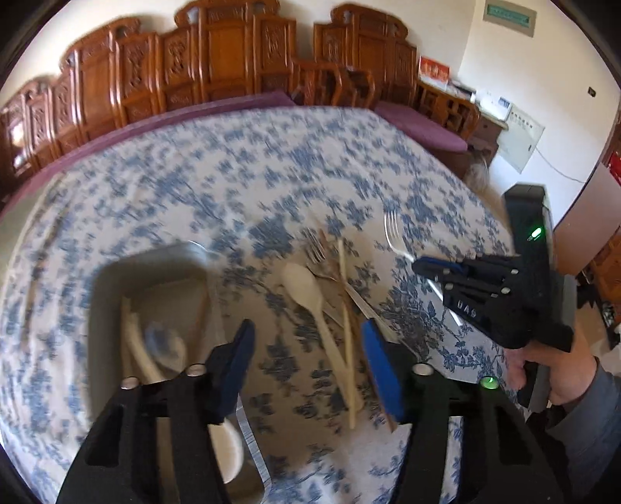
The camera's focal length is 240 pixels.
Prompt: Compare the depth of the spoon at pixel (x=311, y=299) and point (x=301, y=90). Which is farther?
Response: point (x=301, y=90)

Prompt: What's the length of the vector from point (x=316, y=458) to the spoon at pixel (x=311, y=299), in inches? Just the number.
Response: 5.5

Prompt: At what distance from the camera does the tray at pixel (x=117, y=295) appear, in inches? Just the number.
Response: 7.0

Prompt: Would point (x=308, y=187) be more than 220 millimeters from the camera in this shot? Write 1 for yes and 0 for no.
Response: 1

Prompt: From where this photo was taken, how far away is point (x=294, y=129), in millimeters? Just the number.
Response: 462

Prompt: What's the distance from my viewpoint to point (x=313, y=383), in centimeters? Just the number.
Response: 18.0

